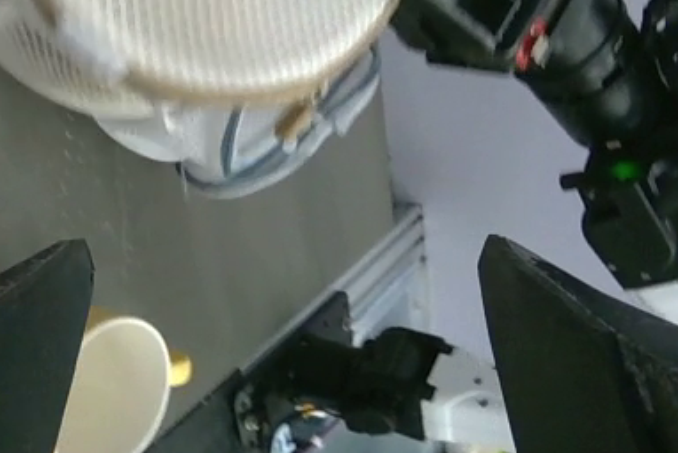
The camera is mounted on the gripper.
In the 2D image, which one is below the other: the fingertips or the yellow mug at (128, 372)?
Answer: the yellow mug at (128, 372)
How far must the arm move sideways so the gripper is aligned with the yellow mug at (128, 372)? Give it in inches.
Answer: 3 inches to the left
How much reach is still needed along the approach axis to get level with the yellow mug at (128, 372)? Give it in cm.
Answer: 8 centimetres
